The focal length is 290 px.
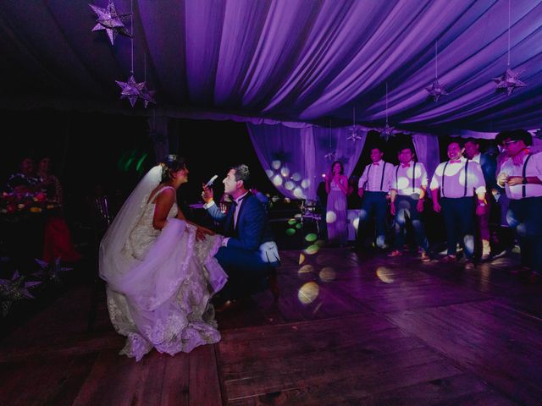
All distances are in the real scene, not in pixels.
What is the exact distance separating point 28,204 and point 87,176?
375 centimetres

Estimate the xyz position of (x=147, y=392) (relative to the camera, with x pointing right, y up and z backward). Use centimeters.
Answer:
(-66, -102, -158)

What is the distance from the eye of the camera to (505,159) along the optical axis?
532 cm

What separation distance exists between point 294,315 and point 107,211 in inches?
77.4

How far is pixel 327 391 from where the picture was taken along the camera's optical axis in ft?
5.18

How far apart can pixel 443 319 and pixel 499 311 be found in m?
0.61

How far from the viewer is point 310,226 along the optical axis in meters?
8.57

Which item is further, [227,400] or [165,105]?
[165,105]

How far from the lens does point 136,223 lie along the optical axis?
7.77 feet

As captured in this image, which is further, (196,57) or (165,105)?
(165,105)

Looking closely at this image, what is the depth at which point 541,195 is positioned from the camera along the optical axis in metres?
3.50

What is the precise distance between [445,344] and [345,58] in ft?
12.5

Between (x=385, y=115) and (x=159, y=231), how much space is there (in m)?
6.38

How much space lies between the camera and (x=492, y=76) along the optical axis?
5023mm

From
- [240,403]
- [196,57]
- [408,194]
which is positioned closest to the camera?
[240,403]

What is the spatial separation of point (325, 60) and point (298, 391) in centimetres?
419

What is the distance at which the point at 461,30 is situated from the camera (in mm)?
3652

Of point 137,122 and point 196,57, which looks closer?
point 196,57

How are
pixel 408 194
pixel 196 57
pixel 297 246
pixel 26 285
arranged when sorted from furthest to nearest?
pixel 297 246
pixel 408 194
pixel 196 57
pixel 26 285

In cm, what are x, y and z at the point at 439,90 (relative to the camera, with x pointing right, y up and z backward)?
(258, 172, -451)

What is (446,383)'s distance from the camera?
1640mm

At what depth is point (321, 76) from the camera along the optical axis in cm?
485

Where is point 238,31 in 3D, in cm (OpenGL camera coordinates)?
(-40, 208, -356)
